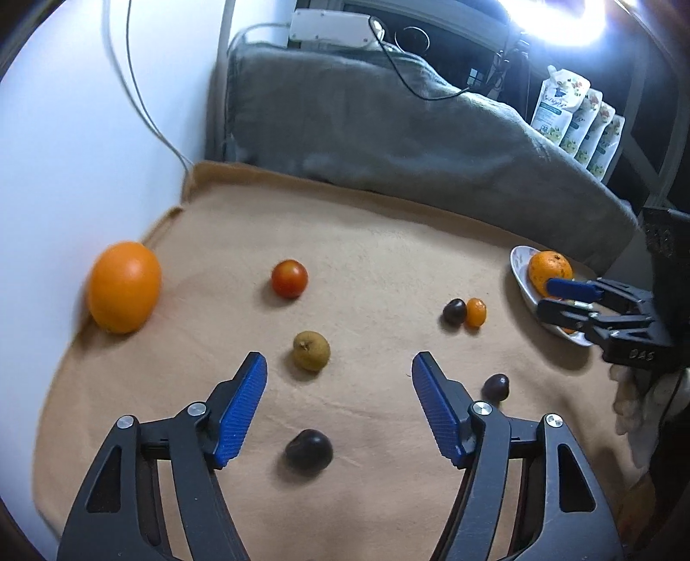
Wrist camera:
- Say which is more distant from the camera: the dark plum at pixel 308,449 or the large orange at pixel 124,286. Reply in plain English.
- My answer is the large orange.
- Say which is more distant from the camera: the tomato at pixel 290,278 or the yellow-brown fruit at pixel 311,355. Reply in plain English.
- My answer is the tomato.
- Say which is more distant from the camera: the spot at pixel 316,124 or the spot at pixel 292,506. Reply in plain English.
- My answer is the spot at pixel 316,124.
- Say which is more distant from the camera: the spot at pixel 221,354 or the tan cloth at pixel 388,241. Reply in plain English.
- My answer is the tan cloth at pixel 388,241.
- Say which is more distant from the camera: the spot at pixel 407,374 or the grey blanket at pixel 388,121. Reply in plain English.
- My answer is the grey blanket at pixel 388,121.
